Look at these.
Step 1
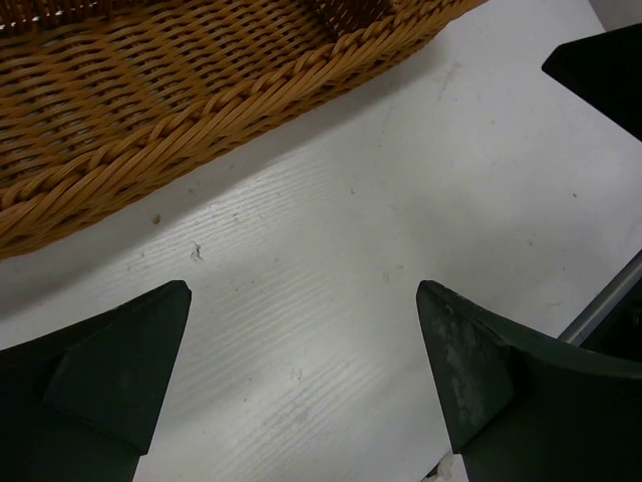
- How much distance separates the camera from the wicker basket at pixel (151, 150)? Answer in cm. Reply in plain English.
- The range from the camera to the wicker basket at pixel (151, 150) is 15.4 cm.
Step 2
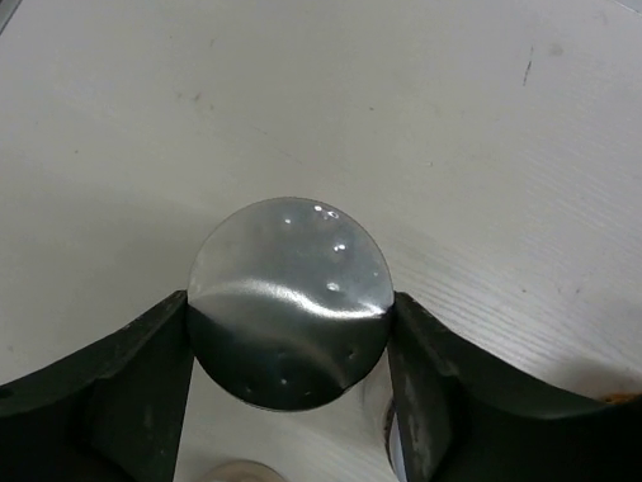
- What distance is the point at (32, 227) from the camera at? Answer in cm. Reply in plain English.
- From the viewpoint of this photo, the point at (32, 227) is 28.0 cm away.
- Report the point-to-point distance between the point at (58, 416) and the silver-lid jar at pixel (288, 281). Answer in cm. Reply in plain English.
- The direct distance between the point at (58, 416) and the silver-lid jar at pixel (288, 281) works out to 6.6 cm.
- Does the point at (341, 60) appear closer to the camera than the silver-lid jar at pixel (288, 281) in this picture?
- No.
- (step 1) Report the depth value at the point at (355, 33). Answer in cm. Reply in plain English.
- The distance between the camera and the point at (355, 33) comes out to 21.5 cm.
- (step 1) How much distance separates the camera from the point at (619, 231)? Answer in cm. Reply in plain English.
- The estimated depth of the point at (619, 231) from the camera is 38.2 cm.
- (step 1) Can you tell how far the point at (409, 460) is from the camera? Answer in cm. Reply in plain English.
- The point at (409, 460) lies at roughly 23.3 cm from the camera.
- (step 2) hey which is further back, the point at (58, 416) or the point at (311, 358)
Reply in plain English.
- In terms of distance to the camera, between the point at (58, 416) and the point at (311, 358) the larger belongs to the point at (311, 358).
